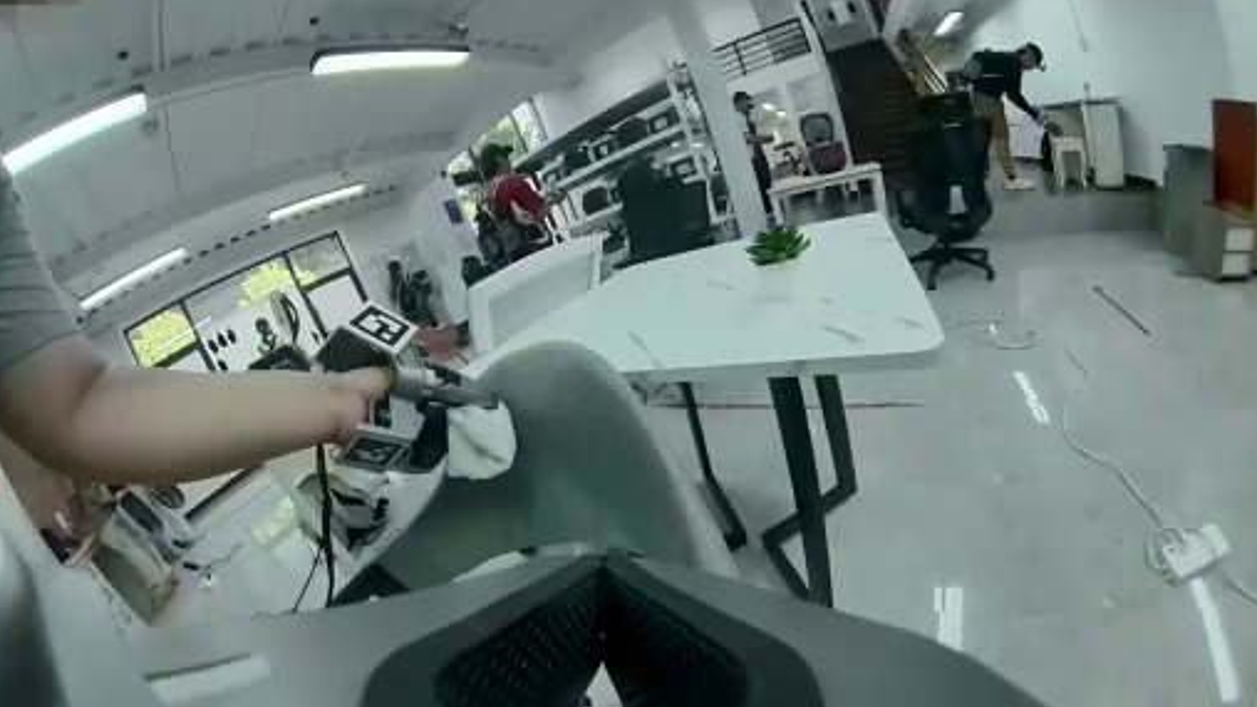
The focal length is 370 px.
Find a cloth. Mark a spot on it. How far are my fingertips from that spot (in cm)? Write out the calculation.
Where the fingertips would meet: pixel (585, 550), depth ≈ 10.7 cm
Cloth: pixel (477, 445), depth ≈ 37.8 cm
Forward = object depth - fingertip depth = 37.8 - 10.7 = 27.1 cm
Right of the fingertips ≈ -13.1 cm
Down from the fingertips ≈ 2.2 cm
Distance = √(forward² + right² + down²) = √(27.1² + (-13.1)² + 2.2²) = 30.2 cm
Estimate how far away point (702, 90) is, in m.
2.760
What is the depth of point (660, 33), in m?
5.569
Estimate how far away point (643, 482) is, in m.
0.350
